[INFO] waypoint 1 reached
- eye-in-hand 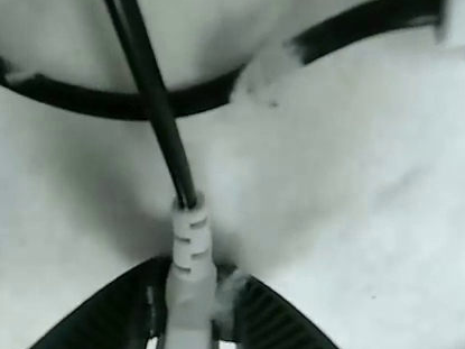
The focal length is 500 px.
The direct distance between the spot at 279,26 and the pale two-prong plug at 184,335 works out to 0.07 meters.
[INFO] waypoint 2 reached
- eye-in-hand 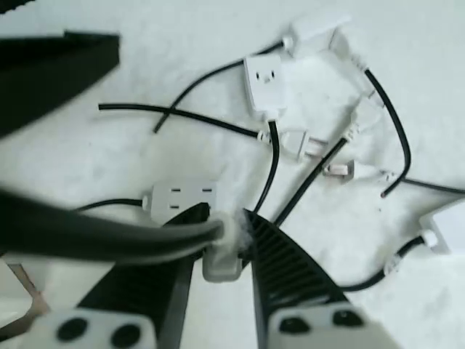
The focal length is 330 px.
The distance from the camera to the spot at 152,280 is 0.09 meters.
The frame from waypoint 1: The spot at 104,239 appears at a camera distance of 0.11 meters.
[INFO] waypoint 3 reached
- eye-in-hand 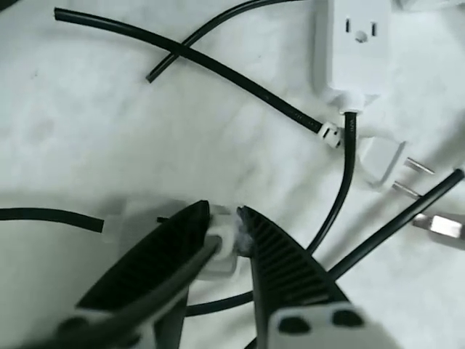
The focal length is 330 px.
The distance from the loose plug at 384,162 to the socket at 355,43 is 0.05 meters.
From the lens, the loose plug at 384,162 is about 0.14 meters away.
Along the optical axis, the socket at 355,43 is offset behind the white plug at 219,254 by 0.03 meters.
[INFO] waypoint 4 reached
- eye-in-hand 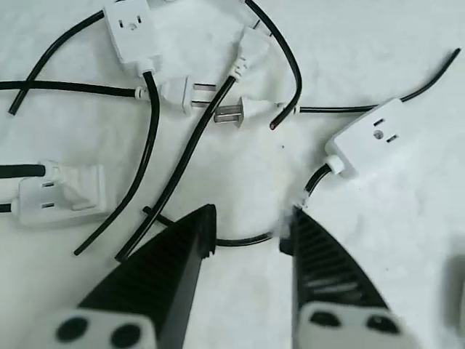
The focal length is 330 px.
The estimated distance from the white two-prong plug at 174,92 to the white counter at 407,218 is 0.16 meters.
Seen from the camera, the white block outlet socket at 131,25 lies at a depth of 0.21 meters.
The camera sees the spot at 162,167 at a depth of 0.20 meters.
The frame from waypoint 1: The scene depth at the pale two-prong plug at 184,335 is 0.11 meters.
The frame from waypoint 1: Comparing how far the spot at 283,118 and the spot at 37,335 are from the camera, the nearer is the spot at 283,118.
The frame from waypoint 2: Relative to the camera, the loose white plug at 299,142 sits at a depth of 0.24 meters.
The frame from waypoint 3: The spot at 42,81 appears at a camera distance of 0.13 meters.
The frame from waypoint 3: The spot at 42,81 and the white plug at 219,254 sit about 0.10 meters from each other.
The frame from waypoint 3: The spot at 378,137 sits 0.14 meters from the camera.
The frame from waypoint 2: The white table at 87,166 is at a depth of 0.26 meters.
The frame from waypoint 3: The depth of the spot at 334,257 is 0.13 meters.
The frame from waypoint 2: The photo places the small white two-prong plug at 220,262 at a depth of 0.12 meters.
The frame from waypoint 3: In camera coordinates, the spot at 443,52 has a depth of 0.14 meters.
